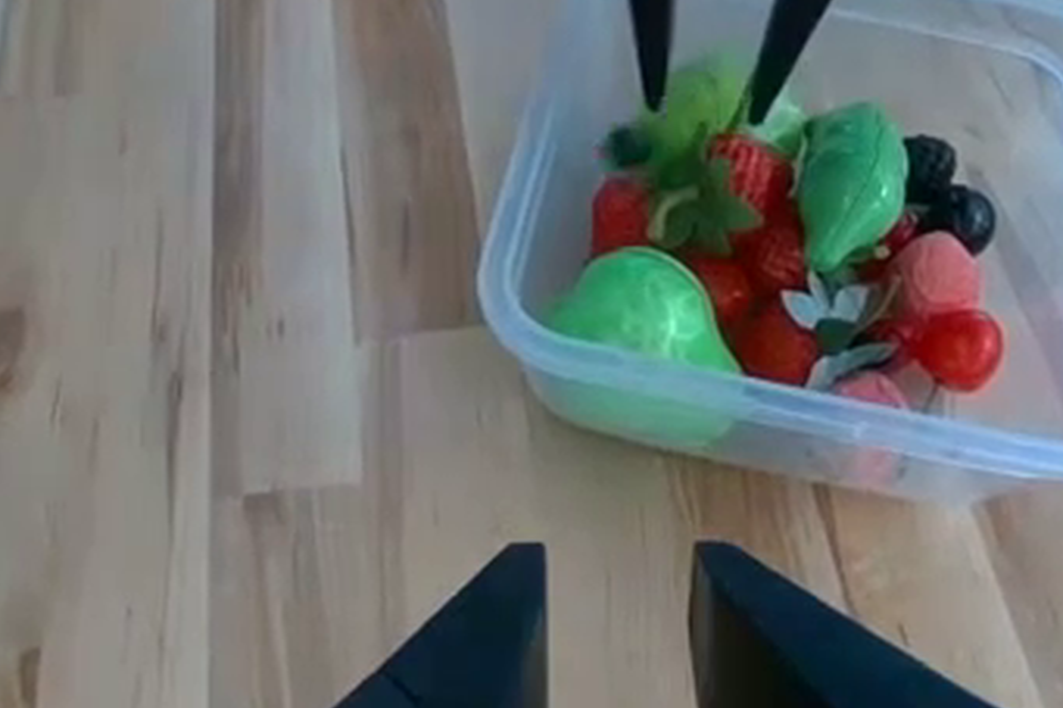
A person stands opposite the camera, facing it. Is 'reach left from the red berry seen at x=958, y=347' the right advice for getting the strawberry seen at x=727, y=285?
A) yes B) no
Answer: B
A gripper sweeps horizontally across the image from the right edge to the left edge. Which does it pass first, the red berry or the strawberry seen at x=727, y=285?
A) the red berry B) the strawberry
Answer: A
